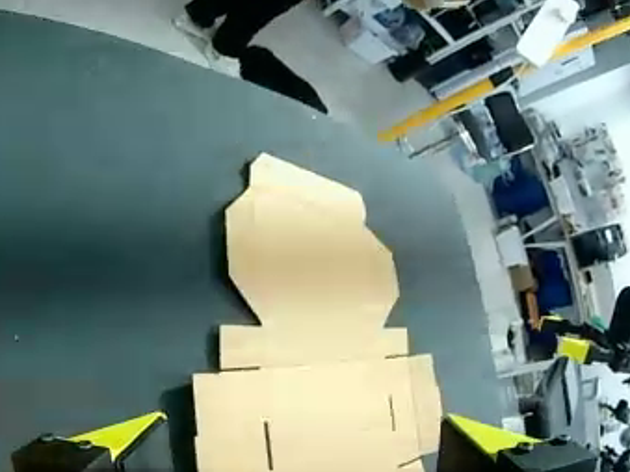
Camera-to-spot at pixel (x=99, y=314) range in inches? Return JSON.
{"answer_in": 9.3}
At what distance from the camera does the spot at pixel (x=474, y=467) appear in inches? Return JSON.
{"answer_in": 3.4}
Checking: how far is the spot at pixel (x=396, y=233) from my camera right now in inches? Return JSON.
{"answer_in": 22.8}
